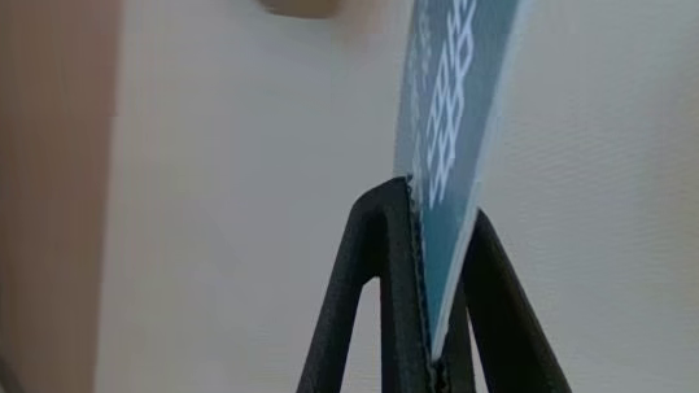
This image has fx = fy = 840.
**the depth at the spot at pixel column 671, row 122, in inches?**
6.8 inches

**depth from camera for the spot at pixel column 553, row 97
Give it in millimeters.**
195 millimeters

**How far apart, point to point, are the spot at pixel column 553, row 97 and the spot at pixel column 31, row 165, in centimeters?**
59.8 centimeters

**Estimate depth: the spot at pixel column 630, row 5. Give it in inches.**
6.8 inches

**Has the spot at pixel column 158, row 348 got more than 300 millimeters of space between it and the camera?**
yes

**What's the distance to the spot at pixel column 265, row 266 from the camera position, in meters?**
0.327 meters

